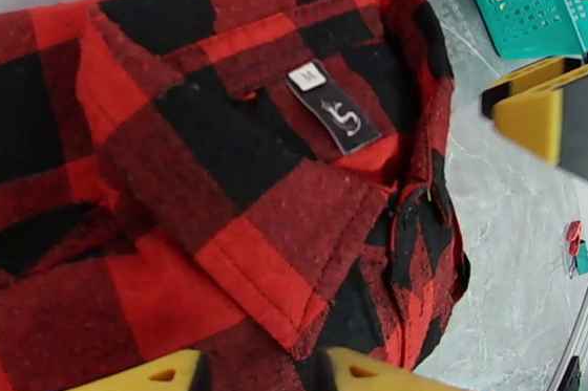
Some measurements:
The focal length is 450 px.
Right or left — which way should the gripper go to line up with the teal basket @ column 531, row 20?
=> right
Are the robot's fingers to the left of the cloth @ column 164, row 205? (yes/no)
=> no
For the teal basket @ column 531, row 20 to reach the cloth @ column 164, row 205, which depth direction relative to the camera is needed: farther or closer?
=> closer
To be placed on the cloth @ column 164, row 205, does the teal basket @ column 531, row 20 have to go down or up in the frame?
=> down
